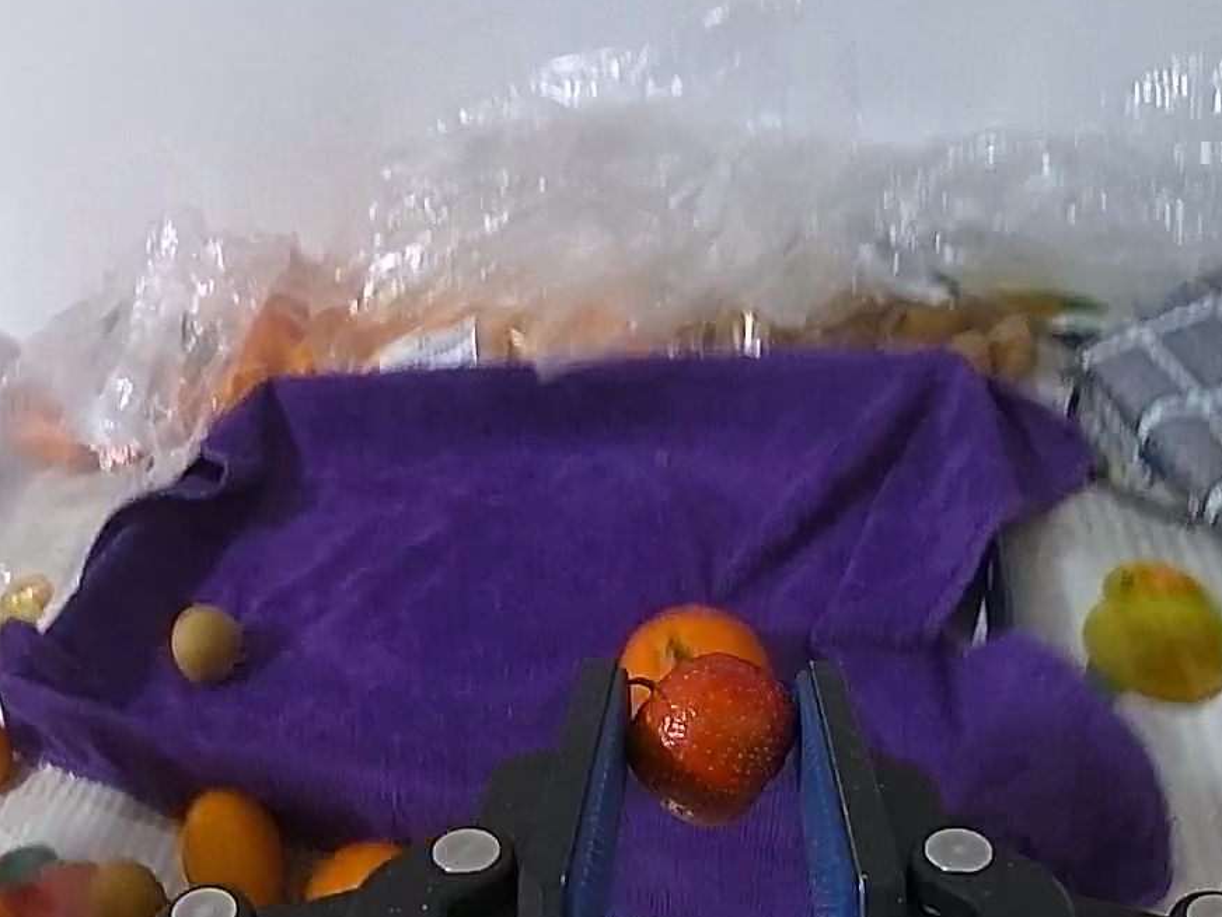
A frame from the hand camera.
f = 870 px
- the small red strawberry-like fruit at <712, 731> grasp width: 19 mm
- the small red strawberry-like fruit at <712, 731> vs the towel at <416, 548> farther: the towel
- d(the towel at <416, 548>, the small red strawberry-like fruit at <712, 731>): 241 mm
